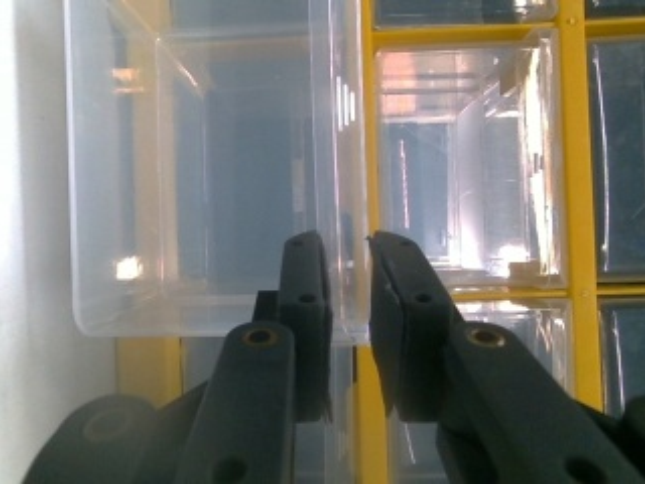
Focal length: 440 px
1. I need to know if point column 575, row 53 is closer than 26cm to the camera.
Yes
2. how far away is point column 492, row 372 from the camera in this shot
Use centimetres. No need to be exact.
Somewhere near 6cm.
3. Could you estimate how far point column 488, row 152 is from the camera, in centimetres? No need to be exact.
Around 21cm.
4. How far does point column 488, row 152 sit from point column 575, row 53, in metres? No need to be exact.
Around 0.06m.
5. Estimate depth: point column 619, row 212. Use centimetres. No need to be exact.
22cm, roughly.
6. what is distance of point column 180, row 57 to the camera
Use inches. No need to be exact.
I'd estimate 7in.
